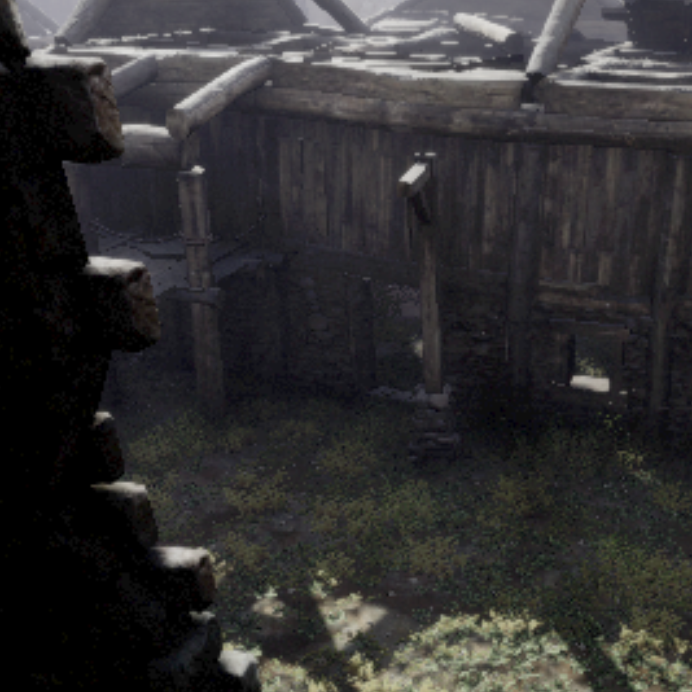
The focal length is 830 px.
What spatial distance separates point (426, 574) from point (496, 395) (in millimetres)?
4904

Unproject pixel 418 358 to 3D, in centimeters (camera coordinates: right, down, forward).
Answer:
(161, 35, 1800)

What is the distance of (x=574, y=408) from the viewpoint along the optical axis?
14.3 meters

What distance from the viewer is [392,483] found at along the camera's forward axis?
13.3 m

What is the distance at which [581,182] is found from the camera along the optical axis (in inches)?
522

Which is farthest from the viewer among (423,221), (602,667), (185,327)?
(185,327)

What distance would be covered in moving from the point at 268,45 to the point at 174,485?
387 inches

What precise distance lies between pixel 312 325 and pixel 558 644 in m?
8.62

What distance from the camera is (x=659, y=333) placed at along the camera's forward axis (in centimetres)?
1315

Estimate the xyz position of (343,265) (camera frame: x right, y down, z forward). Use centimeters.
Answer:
(4, -133, 1572)

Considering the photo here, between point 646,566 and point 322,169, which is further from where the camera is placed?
point 322,169

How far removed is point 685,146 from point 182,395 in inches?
398

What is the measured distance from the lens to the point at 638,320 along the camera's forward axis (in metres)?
13.3

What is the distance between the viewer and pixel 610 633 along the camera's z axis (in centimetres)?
933

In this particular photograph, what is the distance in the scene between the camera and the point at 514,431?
48.0 feet

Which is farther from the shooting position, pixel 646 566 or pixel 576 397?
pixel 576 397

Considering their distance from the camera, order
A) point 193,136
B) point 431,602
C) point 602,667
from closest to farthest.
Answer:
1. point 602,667
2. point 431,602
3. point 193,136

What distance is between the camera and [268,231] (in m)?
16.2

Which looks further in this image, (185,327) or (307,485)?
(185,327)

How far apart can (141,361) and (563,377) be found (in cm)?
924

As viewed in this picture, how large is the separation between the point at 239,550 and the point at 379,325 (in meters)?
9.46

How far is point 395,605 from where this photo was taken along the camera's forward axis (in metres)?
10.4

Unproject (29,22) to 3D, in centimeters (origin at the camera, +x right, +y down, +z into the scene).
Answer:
(-1160, -1178, 3702)
